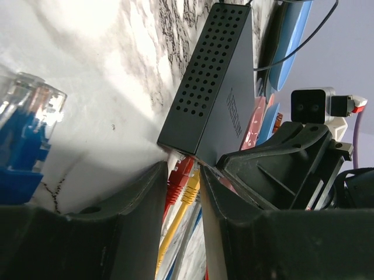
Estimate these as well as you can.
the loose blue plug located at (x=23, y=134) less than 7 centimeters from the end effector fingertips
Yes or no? No
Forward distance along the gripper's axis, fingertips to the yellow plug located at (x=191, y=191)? About 1.0 centimeters, forward only.
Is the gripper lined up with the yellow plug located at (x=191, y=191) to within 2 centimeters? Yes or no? No
